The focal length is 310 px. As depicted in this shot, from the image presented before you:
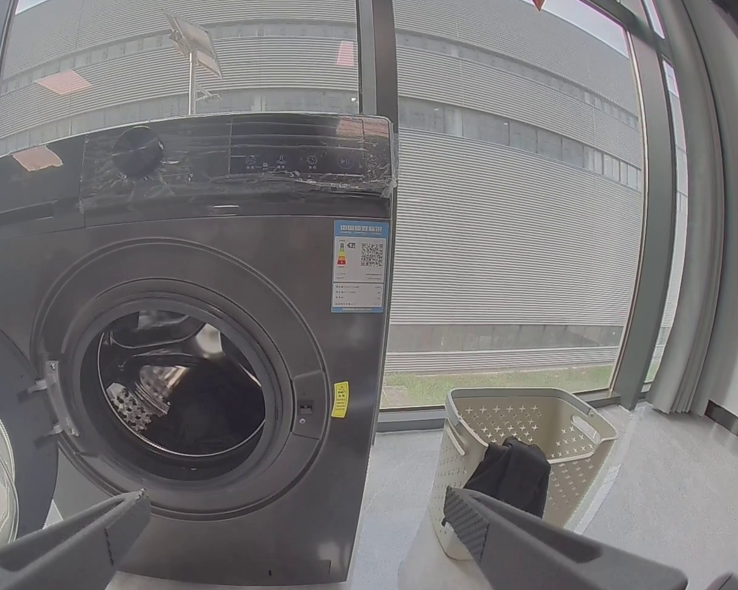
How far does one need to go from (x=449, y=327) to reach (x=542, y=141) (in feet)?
2.778

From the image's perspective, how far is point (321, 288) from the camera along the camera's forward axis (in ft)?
1.229

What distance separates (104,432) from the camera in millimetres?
343

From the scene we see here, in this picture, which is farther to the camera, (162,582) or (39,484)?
(162,582)

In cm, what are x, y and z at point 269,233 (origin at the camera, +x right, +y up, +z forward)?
(-11.1, 7.3, 34.7)

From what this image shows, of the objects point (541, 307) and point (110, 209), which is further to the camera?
point (541, 307)

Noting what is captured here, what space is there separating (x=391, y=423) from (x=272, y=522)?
750 millimetres

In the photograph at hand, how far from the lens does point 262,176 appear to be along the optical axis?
326 millimetres

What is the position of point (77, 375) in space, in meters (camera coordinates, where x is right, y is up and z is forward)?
(-0.404, -0.106, 0.309)

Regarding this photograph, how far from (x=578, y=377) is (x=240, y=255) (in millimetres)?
1721

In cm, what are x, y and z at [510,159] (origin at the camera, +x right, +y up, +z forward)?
(55.3, 51.7, 116.2)

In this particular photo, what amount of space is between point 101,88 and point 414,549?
5.603 ft

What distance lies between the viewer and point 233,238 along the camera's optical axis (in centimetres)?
33.6

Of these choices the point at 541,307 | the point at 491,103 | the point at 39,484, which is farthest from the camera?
the point at 541,307

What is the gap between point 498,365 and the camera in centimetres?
132.7

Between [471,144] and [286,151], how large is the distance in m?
0.984

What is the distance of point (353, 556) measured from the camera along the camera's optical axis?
588 mm

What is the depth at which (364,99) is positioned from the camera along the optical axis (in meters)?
0.928

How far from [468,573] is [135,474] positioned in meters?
0.748

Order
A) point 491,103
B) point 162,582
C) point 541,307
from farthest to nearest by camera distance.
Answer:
point 541,307, point 491,103, point 162,582

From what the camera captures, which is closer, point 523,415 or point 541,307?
point 523,415

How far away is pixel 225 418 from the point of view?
48.9 centimetres

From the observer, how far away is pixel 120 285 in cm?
31.5
